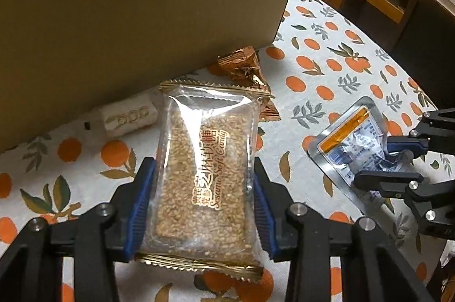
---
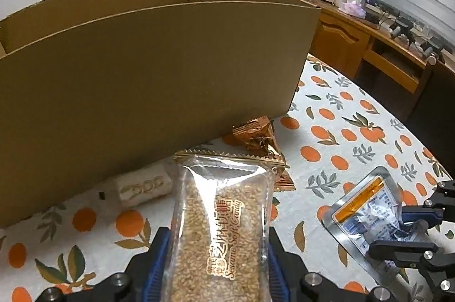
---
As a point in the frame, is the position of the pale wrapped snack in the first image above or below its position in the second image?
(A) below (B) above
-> (B)
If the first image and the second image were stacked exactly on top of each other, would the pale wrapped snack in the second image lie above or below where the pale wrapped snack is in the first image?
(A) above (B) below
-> (B)
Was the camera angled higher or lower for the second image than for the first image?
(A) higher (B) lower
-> (A)
